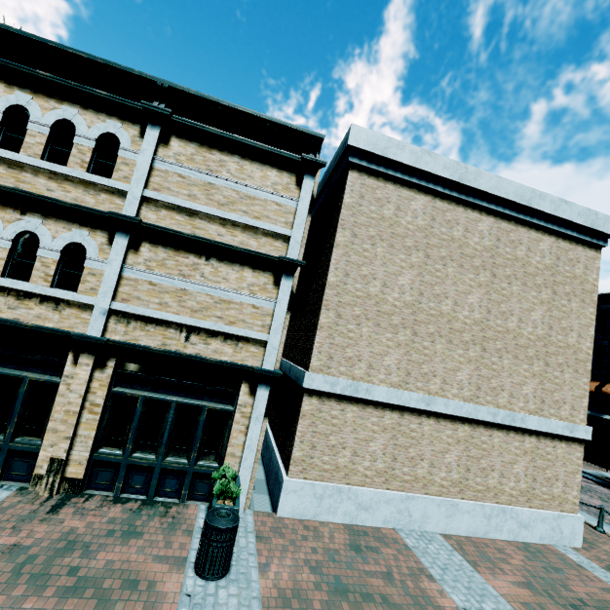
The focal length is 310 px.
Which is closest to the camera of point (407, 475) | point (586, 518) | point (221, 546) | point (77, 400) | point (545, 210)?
point (221, 546)

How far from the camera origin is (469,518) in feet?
28.3

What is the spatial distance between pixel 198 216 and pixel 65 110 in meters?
3.83

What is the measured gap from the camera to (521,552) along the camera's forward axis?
27.2ft

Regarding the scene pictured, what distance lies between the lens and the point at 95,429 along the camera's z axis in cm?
695

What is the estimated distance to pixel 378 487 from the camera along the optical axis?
8265 mm

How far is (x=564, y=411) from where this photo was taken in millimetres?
9750

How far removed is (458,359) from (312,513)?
5773 mm

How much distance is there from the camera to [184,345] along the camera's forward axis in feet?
24.6

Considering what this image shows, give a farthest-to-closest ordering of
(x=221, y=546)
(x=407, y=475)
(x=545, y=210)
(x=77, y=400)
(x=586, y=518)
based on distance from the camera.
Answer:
1. (x=586, y=518)
2. (x=545, y=210)
3. (x=407, y=475)
4. (x=77, y=400)
5. (x=221, y=546)

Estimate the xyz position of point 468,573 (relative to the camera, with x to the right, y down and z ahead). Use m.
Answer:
(3.60, 5.91, 6.86)

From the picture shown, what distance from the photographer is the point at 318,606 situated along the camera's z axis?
5147 mm

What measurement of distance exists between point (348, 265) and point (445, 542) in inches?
298

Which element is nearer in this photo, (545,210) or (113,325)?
(113,325)

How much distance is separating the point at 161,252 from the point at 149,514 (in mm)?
5817

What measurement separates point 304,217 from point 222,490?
258 inches

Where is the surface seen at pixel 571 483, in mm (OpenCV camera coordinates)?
(8166, 5477, 9574)

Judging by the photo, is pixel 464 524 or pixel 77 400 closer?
pixel 77 400

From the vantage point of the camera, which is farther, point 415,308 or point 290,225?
point 415,308

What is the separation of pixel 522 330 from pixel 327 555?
27.3ft

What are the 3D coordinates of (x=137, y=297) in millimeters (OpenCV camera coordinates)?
(-3963, -175, 7371)

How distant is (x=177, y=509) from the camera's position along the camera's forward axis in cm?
701

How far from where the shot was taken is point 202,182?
793 cm
